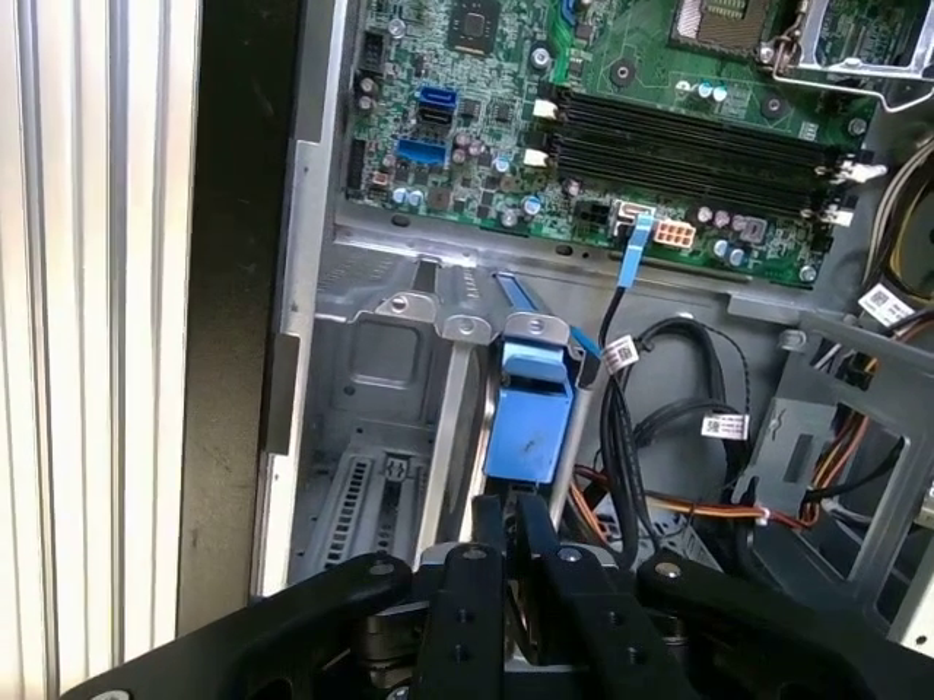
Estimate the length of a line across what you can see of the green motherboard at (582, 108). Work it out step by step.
True size ≈ 23.5 cm
Endpoints: (356, 71), (854, 154)
Size in the image = √((854 - 356)² + (154 - 71)²) = 505 px
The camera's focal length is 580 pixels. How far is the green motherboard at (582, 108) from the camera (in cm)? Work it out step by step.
Distance = focal length × true size / size in the image = 580 × 23.5 / 505 = 27.0 cm
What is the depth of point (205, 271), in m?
0.129
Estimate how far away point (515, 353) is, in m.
0.151
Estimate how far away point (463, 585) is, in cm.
9.8
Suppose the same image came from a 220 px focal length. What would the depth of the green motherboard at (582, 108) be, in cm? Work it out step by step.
Distance = focal length × true size / size in the image = 220 × 23.5 / 505 = 10.2 cm
